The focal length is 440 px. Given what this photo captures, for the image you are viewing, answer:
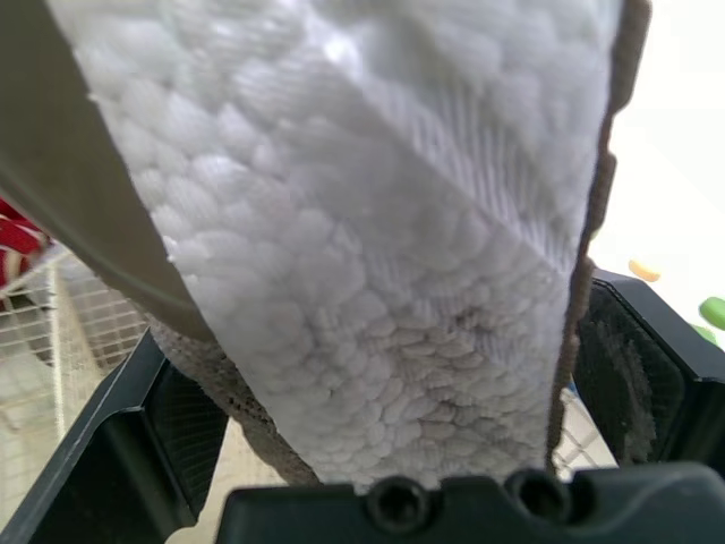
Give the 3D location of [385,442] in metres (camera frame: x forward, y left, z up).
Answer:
(0.067, -0.003, -0.025)

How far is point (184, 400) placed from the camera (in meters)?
0.07

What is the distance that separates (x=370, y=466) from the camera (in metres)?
0.07

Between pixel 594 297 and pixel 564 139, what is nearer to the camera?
pixel 564 139

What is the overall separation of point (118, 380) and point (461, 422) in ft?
0.17

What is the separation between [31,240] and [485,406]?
495 mm

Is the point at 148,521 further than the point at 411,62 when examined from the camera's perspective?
Yes

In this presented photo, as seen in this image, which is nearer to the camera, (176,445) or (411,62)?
(411,62)

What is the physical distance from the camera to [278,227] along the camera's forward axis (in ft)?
0.16

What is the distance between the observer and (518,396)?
6.3cm

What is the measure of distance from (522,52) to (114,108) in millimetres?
41

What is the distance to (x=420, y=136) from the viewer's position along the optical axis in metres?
0.05

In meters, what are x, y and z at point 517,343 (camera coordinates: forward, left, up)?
(0.059, -0.020, -0.009)

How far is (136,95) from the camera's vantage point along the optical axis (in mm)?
43

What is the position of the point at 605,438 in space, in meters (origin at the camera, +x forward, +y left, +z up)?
(0.076, -0.041, -0.028)

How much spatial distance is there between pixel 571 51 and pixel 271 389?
0.05 m

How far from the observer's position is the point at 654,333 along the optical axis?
2.51 inches

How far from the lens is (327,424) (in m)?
0.06

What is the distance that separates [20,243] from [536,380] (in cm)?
49.9

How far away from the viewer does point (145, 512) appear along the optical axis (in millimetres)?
64
